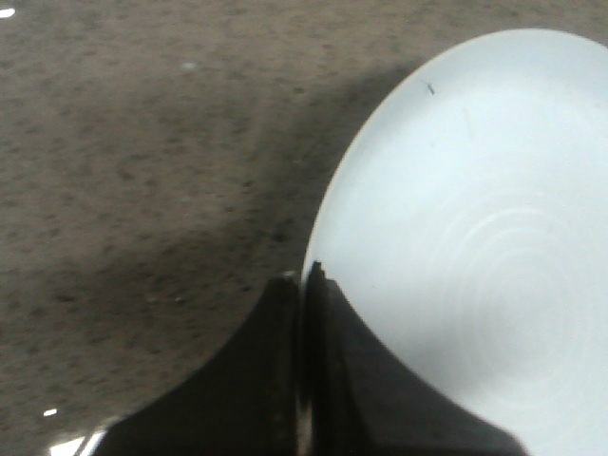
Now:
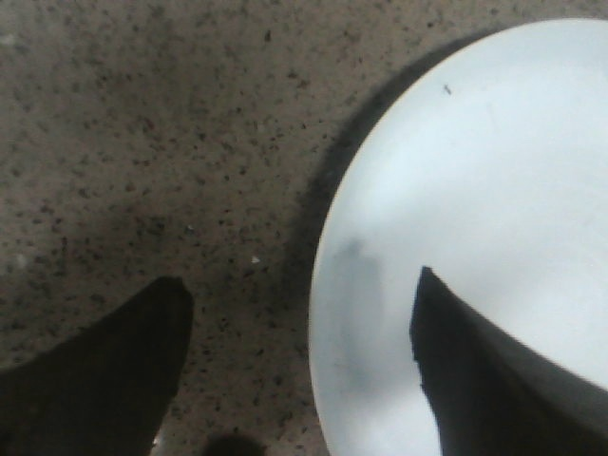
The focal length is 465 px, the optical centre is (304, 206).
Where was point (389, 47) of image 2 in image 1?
out of view
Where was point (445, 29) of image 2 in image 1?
out of view
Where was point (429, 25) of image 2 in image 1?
out of view
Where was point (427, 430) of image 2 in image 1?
out of view
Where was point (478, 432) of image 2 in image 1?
on the gripper
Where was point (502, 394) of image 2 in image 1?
on the gripper
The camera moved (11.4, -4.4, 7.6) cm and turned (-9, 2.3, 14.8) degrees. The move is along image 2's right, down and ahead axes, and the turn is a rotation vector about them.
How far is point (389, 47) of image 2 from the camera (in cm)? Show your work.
In image 1: out of view, so can't triangulate
Depth ≈ 15.3 cm
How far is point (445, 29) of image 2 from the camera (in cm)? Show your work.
In image 1: out of view, so can't triangulate
Depth ≈ 15.8 cm
